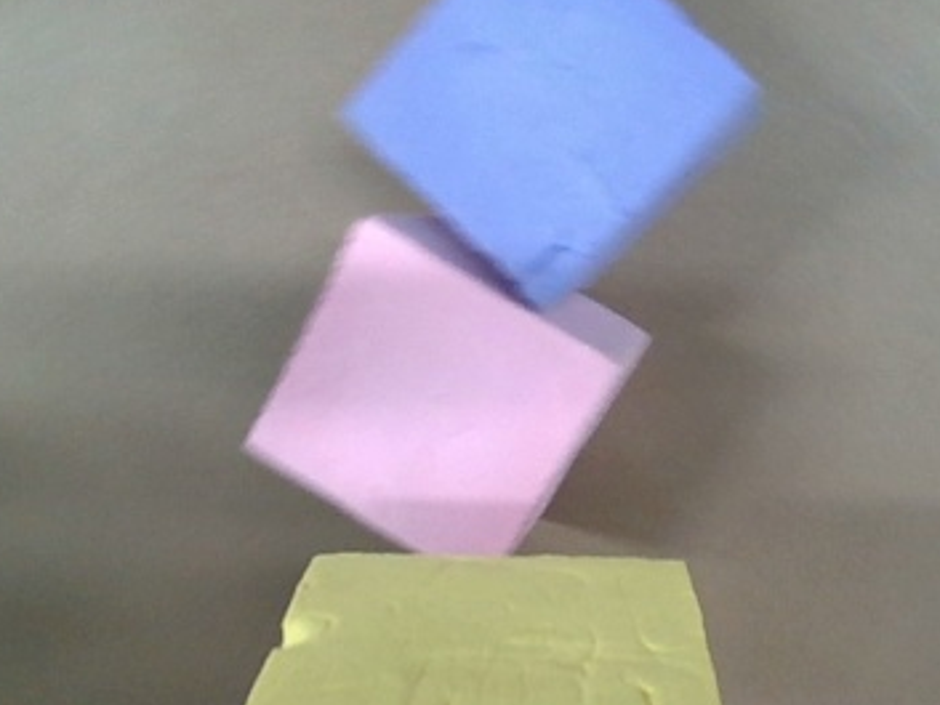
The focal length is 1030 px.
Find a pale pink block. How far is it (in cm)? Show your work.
Position in the image: (435, 408)
Endpoints: (307, 326), (570, 460)
Span in pixels = sqrt((570 - 307)^2 + (460 - 326)^2) = 295 px
True span: about 6.4 cm
Depth = focal length * true span / span in pixels = 1030 * 6.4 / 295 = 22.3 cm
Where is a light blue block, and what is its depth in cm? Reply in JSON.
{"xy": [552, 97], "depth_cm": 20.6}
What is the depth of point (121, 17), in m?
0.278
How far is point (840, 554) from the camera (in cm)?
26.9
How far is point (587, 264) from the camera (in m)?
0.214
